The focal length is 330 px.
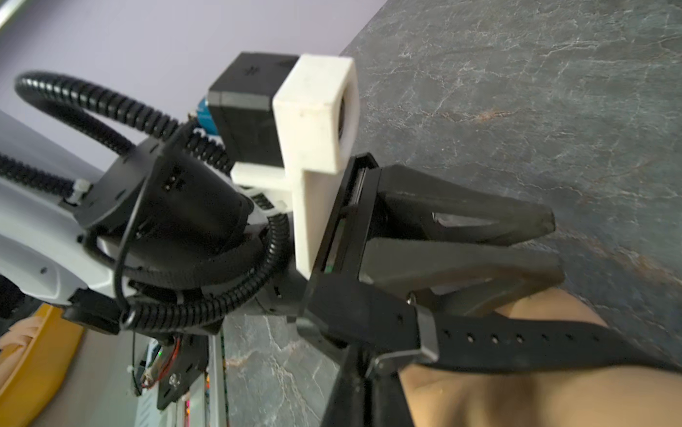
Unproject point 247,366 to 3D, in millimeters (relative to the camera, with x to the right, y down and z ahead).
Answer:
(-88, 134, 334)

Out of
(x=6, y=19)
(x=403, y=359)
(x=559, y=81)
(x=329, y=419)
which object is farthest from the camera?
(x=6, y=19)

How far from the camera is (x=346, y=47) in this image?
0.59m

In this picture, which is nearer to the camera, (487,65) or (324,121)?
(324,121)

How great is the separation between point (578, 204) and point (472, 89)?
15.9cm

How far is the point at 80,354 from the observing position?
2.254 feet

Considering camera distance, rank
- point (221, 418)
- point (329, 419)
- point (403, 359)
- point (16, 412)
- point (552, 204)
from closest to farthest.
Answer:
point (329, 419)
point (403, 359)
point (552, 204)
point (221, 418)
point (16, 412)

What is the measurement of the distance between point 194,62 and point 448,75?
45.3cm

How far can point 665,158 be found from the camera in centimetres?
16.9

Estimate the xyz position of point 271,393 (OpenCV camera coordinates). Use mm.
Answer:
(-57, 139, 294)

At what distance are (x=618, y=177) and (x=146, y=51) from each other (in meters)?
0.65

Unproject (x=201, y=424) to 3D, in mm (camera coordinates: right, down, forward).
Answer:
(-131, 184, 338)

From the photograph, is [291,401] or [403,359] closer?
[403,359]

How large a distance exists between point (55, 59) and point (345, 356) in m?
0.66

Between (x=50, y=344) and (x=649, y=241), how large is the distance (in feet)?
2.68

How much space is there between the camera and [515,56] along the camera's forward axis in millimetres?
286

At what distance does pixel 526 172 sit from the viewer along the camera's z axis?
225 millimetres

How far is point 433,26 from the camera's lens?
417mm

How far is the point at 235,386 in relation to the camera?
329 mm

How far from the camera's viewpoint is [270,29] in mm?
585

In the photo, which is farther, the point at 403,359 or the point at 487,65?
the point at 487,65

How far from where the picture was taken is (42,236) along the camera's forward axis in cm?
20.0

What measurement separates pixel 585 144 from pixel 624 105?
3.4cm
